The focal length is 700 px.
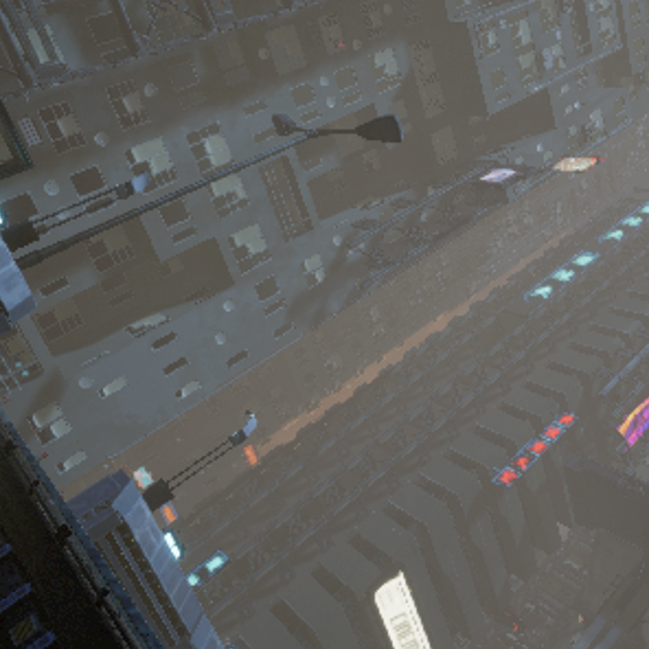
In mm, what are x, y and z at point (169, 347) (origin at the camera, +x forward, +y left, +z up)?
(37473, 7457, -918)

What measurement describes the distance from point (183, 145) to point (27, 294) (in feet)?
55.4

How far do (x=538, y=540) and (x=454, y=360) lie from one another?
51.1 ft

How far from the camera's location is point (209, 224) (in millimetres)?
36909

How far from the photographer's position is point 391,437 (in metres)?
55.9

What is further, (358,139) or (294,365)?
(294,365)

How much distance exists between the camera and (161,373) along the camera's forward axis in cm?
3755

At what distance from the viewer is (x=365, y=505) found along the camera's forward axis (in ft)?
162

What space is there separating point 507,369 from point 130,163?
33.0m

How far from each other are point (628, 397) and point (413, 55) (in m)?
31.7

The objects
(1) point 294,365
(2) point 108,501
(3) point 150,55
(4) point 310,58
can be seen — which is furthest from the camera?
(1) point 294,365

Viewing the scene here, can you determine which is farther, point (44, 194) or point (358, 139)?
point (358, 139)

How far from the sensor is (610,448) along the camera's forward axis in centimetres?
5791

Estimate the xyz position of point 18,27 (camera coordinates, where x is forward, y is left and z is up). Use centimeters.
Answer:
(2802, 1159, 1158)

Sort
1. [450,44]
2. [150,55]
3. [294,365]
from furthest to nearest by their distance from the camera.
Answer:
[294,365]
[450,44]
[150,55]

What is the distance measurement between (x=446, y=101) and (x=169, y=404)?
24.4 metres

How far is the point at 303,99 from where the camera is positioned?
38.1 m

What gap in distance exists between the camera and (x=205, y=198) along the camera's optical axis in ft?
119

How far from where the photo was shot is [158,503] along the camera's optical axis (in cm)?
2609

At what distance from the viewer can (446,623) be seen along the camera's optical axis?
165ft

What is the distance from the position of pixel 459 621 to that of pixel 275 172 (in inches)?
1375

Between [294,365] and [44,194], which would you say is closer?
[44,194]

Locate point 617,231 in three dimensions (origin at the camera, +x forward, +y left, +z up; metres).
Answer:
(66.88, -29.72, 9.37)
